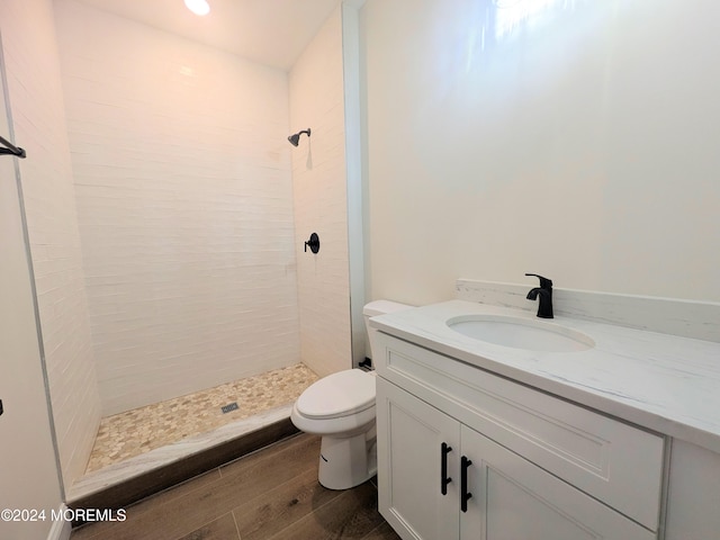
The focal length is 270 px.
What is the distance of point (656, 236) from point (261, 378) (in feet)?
7.98

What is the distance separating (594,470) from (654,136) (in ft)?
2.87

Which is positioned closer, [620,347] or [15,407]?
[620,347]

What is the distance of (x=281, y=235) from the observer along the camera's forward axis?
2.36 meters

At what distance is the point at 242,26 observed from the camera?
1749 millimetres

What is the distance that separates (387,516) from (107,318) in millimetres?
1977

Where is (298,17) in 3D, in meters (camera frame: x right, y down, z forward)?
(-0.39, -1.60, 1.71)

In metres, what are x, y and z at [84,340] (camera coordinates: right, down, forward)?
(-1.62, 0.41, 1.59)

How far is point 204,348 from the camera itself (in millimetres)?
2057

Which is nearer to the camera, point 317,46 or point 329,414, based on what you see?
point 329,414

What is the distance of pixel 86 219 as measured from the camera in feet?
5.41

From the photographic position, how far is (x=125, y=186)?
5.72 feet

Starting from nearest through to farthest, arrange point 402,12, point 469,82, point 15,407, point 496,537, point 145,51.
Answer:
point 496,537 → point 15,407 → point 469,82 → point 402,12 → point 145,51

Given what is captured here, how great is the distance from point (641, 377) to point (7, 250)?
69.8 inches

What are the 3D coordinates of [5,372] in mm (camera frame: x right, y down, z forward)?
(-1059, 307, 806)

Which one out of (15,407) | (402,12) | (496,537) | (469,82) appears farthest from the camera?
(402,12)

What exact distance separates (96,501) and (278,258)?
66.0 inches

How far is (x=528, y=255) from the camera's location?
103 cm

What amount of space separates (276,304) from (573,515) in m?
2.18

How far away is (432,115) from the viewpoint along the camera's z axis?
4.30 ft

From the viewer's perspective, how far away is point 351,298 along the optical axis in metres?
1.79

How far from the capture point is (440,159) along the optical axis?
1.30 m

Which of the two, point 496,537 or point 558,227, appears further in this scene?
point 558,227
